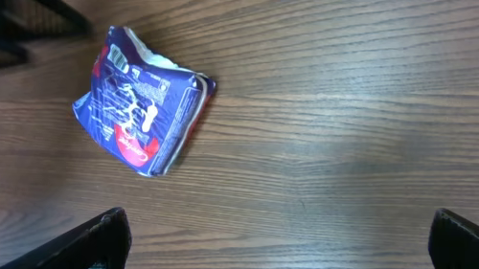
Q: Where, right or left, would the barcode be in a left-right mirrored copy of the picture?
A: Right
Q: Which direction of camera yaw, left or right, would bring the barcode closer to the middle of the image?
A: Left
